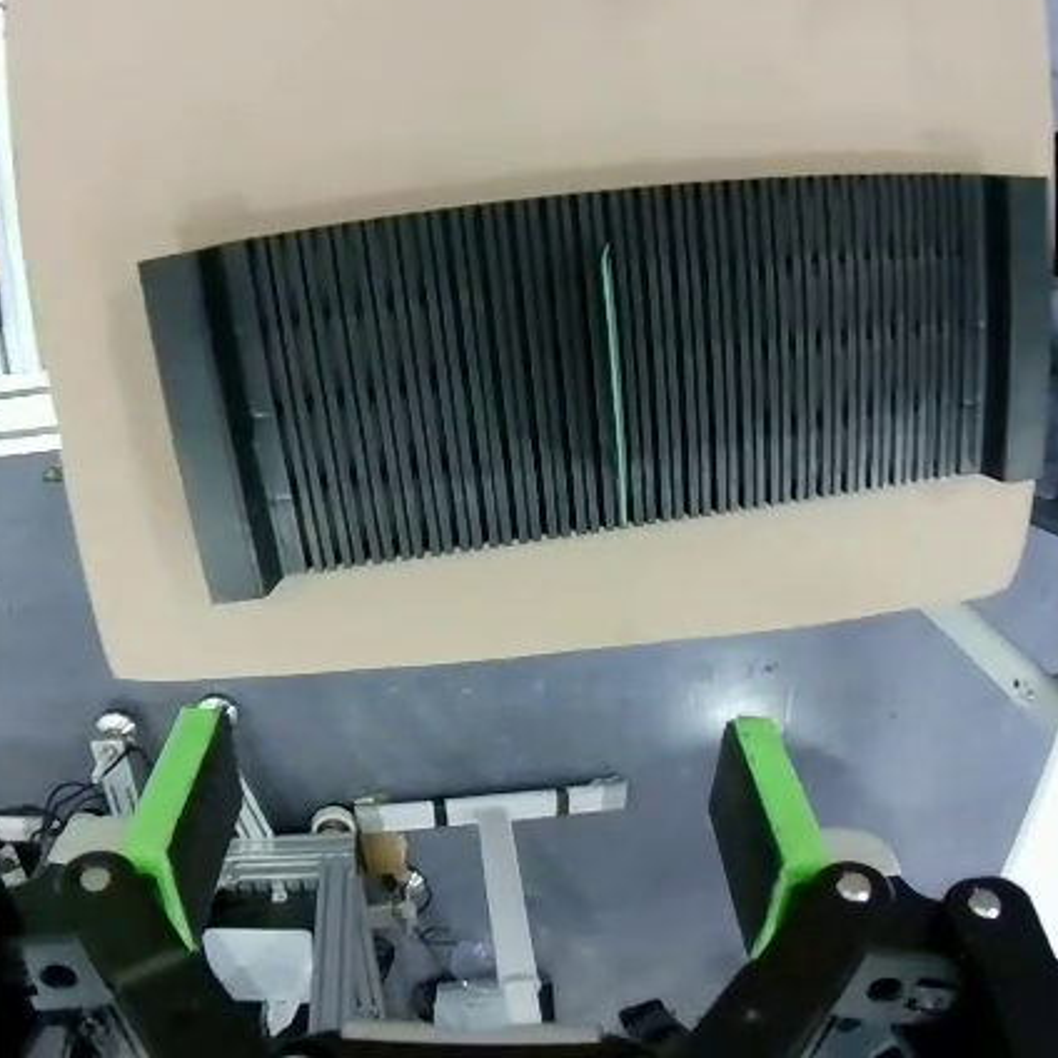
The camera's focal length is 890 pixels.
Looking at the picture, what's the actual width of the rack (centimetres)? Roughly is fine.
about 18 cm
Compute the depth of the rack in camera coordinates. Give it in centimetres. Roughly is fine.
about 44 cm
